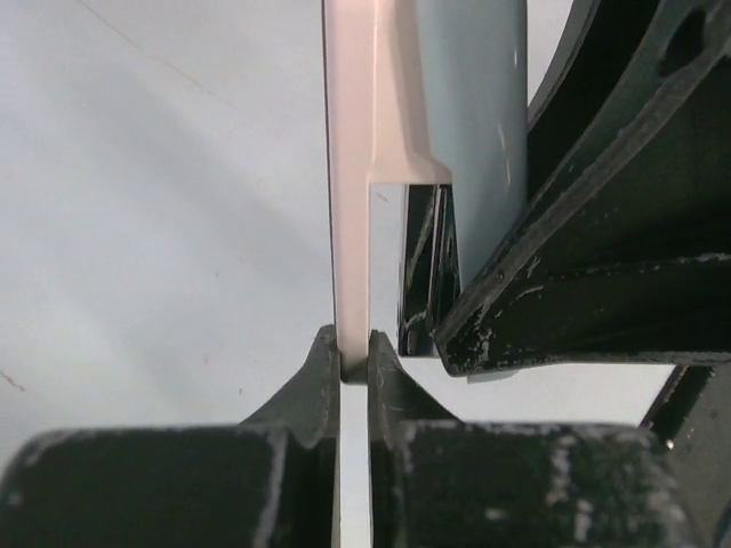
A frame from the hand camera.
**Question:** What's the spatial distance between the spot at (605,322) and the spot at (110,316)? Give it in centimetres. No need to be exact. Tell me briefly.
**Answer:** Estimated: 25 centimeters.

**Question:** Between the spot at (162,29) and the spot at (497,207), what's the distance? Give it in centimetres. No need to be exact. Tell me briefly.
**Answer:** Somewhere around 29 centimeters.

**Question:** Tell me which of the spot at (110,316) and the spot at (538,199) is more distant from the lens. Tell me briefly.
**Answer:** The spot at (110,316).

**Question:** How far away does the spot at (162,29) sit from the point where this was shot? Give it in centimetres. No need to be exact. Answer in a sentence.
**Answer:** The depth is 29 centimeters.

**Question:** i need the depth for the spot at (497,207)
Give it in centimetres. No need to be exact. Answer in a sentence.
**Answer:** It's about 10 centimeters away.

